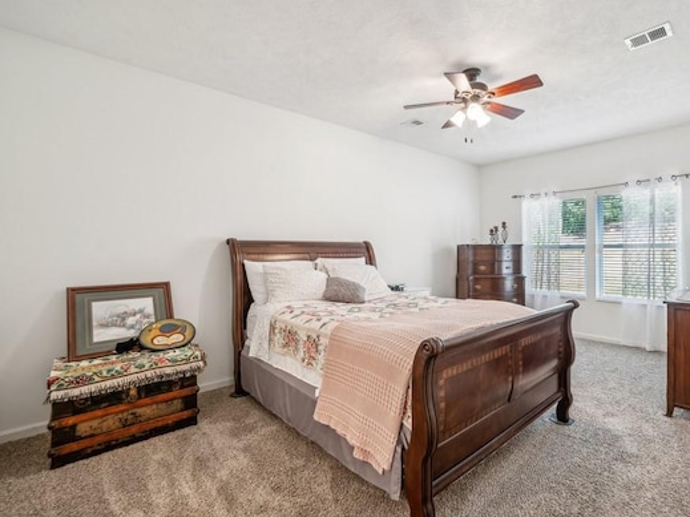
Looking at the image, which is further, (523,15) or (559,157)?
(559,157)

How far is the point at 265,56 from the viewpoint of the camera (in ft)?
9.51

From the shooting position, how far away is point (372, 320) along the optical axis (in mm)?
2304

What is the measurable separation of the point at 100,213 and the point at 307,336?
1922 millimetres

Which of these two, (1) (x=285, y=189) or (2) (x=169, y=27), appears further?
(1) (x=285, y=189)

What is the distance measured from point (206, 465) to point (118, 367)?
33.4 inches

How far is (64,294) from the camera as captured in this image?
2.85 meters

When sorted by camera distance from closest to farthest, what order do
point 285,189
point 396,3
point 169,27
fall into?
point 396,3 < point 169,27 < point 285,189

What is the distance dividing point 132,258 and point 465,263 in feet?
13.6

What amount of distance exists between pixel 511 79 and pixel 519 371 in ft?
7.97

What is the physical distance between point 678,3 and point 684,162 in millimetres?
2859

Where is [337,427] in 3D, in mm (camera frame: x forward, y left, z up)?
(1967, 34, -914)

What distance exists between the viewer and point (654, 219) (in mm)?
4211

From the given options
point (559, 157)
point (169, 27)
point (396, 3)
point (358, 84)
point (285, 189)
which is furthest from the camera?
point (559, 157)

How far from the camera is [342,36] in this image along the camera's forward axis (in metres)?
2.57

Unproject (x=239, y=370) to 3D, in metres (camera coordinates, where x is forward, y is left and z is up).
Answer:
(3.34, 0.92, -1.00)

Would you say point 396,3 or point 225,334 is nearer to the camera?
point 396,3

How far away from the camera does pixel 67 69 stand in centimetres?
289

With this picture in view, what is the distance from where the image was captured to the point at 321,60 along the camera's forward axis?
9.56 ft

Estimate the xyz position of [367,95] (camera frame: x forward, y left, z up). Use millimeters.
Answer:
(3493, -232, 1559)

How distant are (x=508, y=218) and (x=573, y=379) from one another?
3061 millimetres

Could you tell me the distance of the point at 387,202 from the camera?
4875 millimetres

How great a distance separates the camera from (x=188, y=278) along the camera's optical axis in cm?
338
